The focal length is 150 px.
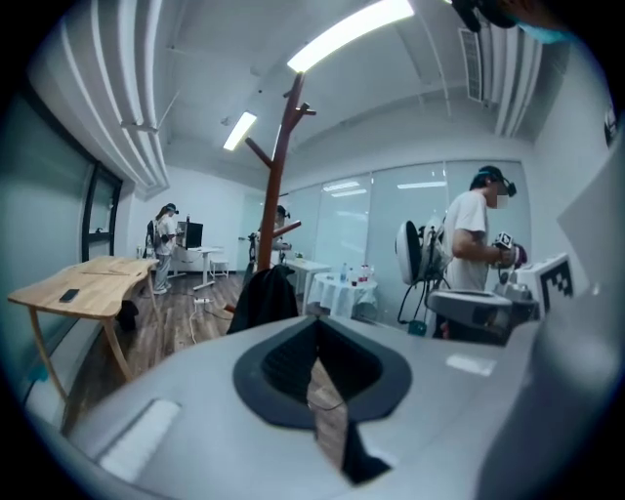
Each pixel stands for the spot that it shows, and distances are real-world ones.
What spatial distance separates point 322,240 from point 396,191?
5.341ft

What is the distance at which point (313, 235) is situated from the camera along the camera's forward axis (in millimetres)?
3149

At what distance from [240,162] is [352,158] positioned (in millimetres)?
3264

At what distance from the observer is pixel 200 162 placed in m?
3.036

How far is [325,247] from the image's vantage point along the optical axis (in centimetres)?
290.9

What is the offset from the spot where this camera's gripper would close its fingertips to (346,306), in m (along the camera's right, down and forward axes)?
(0.343, 0.611, 1.425)

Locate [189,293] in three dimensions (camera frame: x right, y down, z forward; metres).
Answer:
(-2.352, 0.902, 2.232)

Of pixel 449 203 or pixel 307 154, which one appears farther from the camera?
pixel 307 154

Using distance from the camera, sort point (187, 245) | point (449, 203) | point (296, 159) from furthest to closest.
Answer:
point (296, 159) > point (187, 245) > point (449, 203)

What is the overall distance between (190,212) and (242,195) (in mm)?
1529

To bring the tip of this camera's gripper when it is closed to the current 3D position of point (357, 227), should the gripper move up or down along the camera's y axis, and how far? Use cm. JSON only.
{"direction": "up", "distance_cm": 38.0}

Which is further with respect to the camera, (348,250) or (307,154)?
(307,154)

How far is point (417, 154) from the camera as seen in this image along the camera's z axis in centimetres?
179.5

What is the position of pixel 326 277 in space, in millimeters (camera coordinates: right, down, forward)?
(161, 415, 1880)

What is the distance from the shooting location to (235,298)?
99.79 inches

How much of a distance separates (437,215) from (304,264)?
220.1cm

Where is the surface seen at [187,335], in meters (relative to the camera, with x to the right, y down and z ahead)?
(-1.460, 1.038, 1.235)

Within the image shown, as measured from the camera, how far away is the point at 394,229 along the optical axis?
2057 mm

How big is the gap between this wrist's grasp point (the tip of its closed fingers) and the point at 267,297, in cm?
20.5

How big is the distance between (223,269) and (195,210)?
1.761m

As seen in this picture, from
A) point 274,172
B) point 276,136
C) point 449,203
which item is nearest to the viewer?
point 274,172

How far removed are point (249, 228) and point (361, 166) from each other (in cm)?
349.3

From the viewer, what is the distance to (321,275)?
1.946 metres

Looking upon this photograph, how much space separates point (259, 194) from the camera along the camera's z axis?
14.369 feet

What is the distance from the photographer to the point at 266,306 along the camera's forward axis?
272 mm

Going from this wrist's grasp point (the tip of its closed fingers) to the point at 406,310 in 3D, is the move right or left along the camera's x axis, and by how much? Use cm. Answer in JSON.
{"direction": "right", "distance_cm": 132.3}

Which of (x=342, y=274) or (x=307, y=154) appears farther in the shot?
(x=307, y=154)
